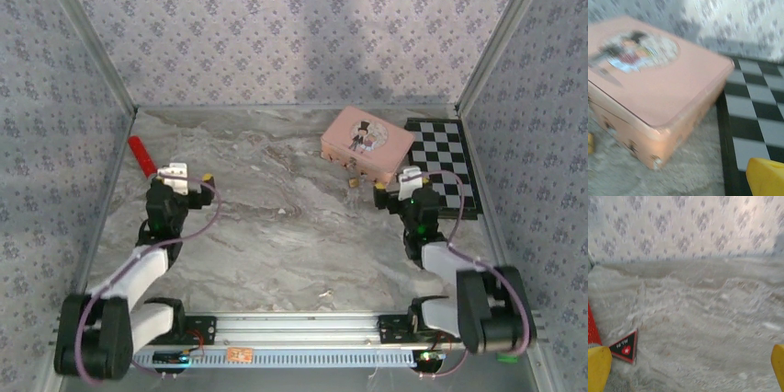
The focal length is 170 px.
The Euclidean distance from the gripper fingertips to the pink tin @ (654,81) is 12.0 cm.
